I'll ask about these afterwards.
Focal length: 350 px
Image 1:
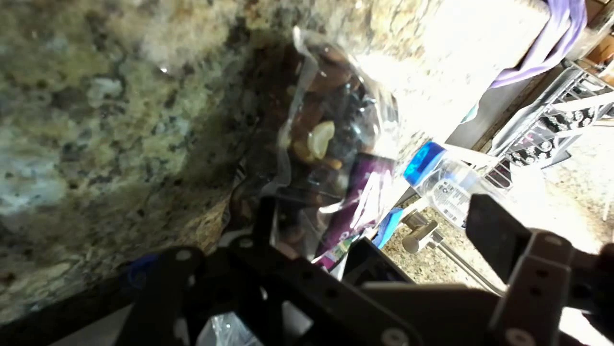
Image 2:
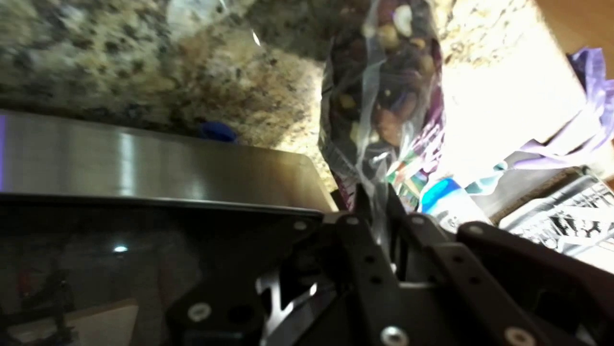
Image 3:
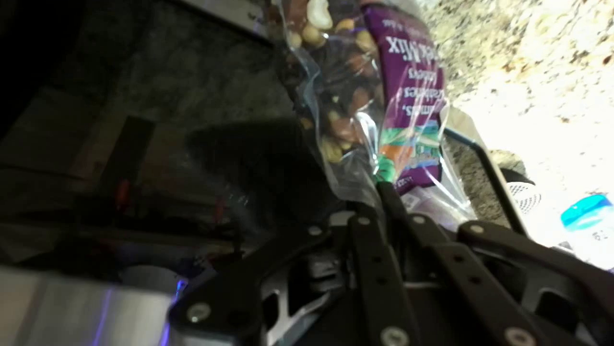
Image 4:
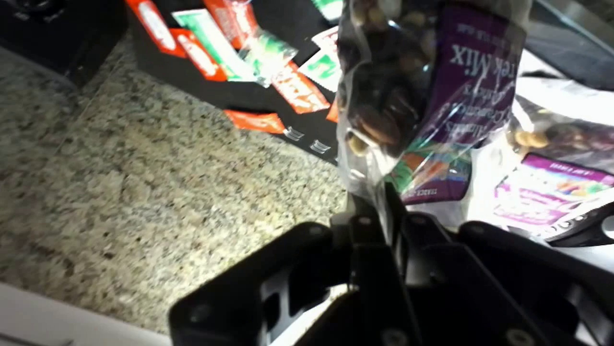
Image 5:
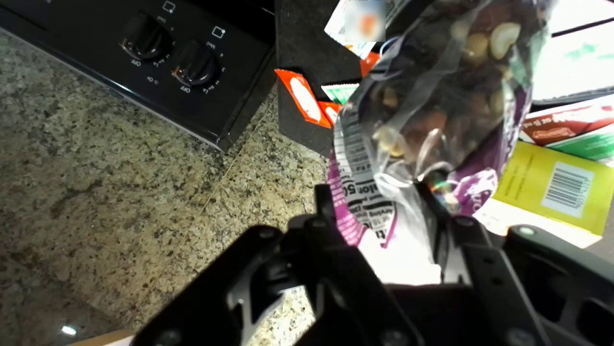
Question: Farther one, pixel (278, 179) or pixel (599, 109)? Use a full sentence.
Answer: Of the pair pixel (278, 179) and pixel (599, 109), the one farther out is pixel (278, 179).

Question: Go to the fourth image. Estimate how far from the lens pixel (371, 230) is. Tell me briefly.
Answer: In camera coordinates, pixel (371, 230) has a depth of 12.3 cm.

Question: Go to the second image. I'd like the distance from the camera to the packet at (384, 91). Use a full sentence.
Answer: In camera coordinates, the packet at (384, 91) has a depth of 14.5 cm.

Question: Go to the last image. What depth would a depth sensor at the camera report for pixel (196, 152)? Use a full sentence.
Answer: From where the picture was taken, pixel (196, 152) is about 50.8 cm away.

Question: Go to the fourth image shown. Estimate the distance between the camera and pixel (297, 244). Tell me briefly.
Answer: The distance between the lens and pixel (297, 244) is 11.2 cm.

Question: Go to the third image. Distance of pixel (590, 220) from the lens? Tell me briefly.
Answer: The depth of pixel (590, 220) is 54.5 cm.

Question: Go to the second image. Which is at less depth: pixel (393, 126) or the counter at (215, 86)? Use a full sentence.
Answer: Between the counter at (215, 86) and pixel (393, 126), the nearer to the camera turns out to be pixel (393, 126).

